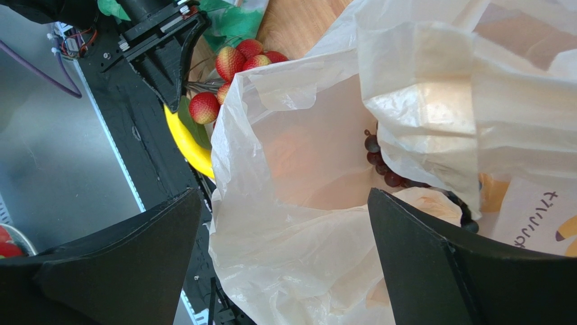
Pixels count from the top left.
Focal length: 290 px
Along the viewing direction, how far away is the surface at (213,240)? (Unit: millimetres) Format: JSON
=> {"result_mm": 150}
Q: distance between the surface at (213,240) and the surface at (166,66)? (Unit: millimetres) Format: JSON
=> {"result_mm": 273}
Estimate the distance from the camera to the surface at (244,263). (Unit: millimetres) Format: JSON
=> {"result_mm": 152}
Is the gap between the camera and the surface at (454,276) smaller than 100 mm? Format: JSON
=> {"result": true}
How far back from the lens is the surface at (188,103)? (Unit: millimetres) Format: JSON
=> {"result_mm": 373}
Distance from the surface at (244,263) to the surface at (454,276)? (Unit: millimetres) Format: JSON
=> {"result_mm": 105}
Could you estimate how far the surface at (380,281) is from the camera? (Unit: millimetres) Format: JSON
=> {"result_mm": 158}
